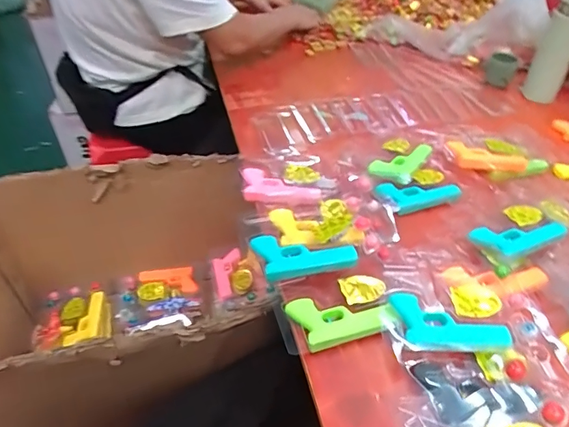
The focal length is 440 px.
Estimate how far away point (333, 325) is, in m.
0.452
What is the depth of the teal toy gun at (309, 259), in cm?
51.8
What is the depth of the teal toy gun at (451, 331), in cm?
44.8
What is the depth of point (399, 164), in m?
0.662
